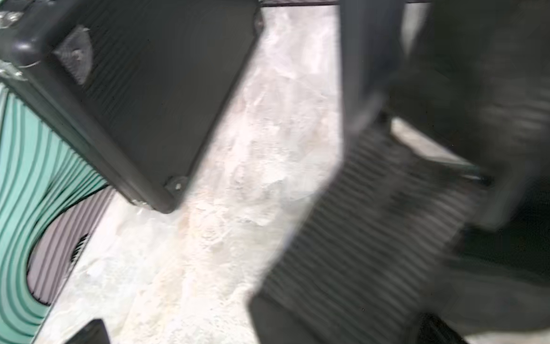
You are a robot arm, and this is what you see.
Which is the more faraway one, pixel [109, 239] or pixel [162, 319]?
pixel [109, 239]

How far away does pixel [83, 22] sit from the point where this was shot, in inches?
7.5 inches

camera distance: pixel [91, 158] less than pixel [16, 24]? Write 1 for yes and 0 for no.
0

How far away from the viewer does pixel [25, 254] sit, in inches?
13.1 inches

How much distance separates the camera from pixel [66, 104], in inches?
7.9 inches

